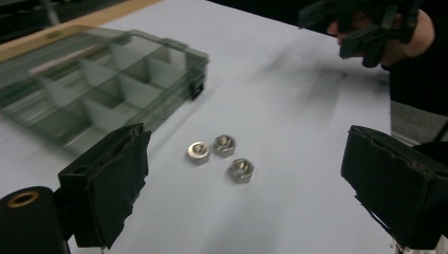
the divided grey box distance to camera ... 0.26 m
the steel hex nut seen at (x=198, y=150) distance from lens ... 0.24 m
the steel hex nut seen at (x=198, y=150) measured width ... 0.02 m
